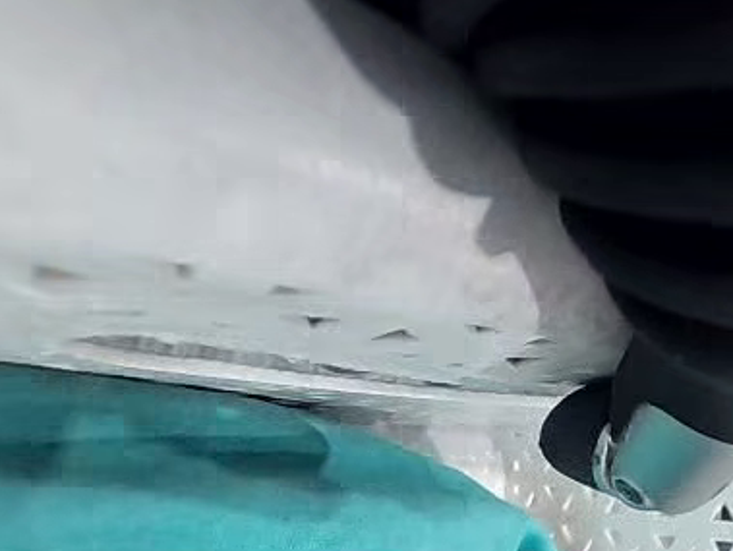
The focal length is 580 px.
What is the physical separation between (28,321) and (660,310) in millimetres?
78

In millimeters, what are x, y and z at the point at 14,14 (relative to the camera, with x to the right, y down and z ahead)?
(-24, -18, 49)

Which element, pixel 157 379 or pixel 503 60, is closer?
pixel 503 60

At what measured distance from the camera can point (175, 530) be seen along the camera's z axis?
10.0cm

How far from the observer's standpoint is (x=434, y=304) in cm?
6.8

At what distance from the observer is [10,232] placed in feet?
0.180

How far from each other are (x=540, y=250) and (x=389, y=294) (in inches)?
0.71

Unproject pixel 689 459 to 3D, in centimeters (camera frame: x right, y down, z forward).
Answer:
(4.7, 2.7, 7.7)

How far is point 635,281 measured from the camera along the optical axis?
0.203ft

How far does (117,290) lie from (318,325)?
0.071 ft

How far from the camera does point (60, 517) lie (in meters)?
0.099

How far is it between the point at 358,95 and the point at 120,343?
0.174ft

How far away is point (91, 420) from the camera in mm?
107

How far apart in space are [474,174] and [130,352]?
0.059 meters

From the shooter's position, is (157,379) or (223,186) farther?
(157,379)

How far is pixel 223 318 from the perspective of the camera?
0.246 feet

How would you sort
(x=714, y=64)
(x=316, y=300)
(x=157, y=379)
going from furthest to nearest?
1. (x=157, y=379)
2. (x=316, y=300)
3. (x=714, y=64)

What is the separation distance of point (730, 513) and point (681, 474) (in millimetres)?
79

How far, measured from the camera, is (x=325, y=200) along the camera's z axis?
58 millimetres

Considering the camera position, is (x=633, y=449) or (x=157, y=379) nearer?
(x=633, y=449)

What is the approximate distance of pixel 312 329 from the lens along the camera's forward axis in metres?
0.077

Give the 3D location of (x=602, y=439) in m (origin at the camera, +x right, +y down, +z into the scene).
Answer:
(0.040, 0.028, 0.091)

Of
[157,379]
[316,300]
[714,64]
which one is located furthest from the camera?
[157,379]
